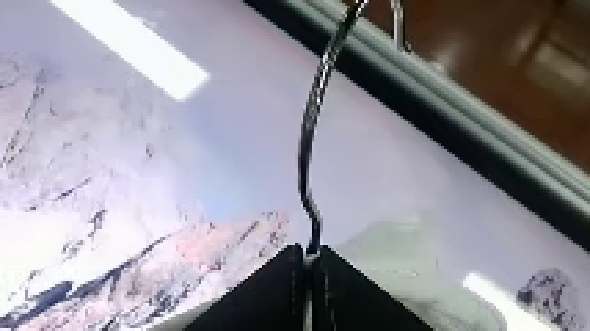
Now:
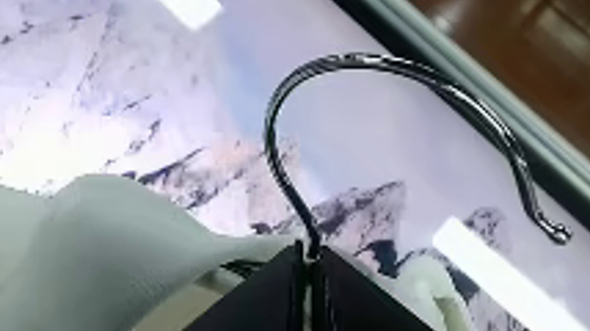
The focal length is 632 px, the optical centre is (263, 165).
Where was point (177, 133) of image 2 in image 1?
[128, 226]
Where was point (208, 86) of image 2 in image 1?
[167, 160]
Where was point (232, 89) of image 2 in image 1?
[200, 160]
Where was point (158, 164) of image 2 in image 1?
[103, 267]
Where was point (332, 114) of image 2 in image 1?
[329, 179]
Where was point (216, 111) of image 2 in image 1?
[180, 190]
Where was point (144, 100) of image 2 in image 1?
[83, 186]
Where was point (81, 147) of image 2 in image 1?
out of view
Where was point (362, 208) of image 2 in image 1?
hidden
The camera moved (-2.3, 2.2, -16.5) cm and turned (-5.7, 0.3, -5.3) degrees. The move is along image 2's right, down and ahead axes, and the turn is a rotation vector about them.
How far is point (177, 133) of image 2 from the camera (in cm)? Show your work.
Same point in image 1: (128, 226)
Lens distortion: small
With the camera's turn undone = (128, 226) rotated by (5.7, -0.3, 5.3) degrees = (123, 150)
Parallax in x = 123 - 177 = -54 px
Pixels from centre = 123 - 263 = -140 px
Depth = (focal length * move right - pixels from centre * move ahead) / parallax = (632 * (-2.3) - (-140) * (-16.5)) / (-54) = (-1453.6 - 2310) / (-54) = -3763.6 / (-54) = 69.7 cm
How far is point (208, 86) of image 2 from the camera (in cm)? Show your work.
Same point in image 1: (167, 160)
Lens distortion: small
With the camera's turn undone = (167, 160) rotated by (5.7, -0.3, 5.3) degrees = (167, 88)
Parallax in x = 167 - 208 = -41 px
Pixels from centre = 167 - 263 = -96 px
Depth = (focal length * move right - pixels from centre * move ahead) / parallax = (632 * (-2.3) - (-96) * (-16.5)) / (-41) = (-1453.6 - 1584) / (-41) = -3037.6 / (-41) = 74.1 cm
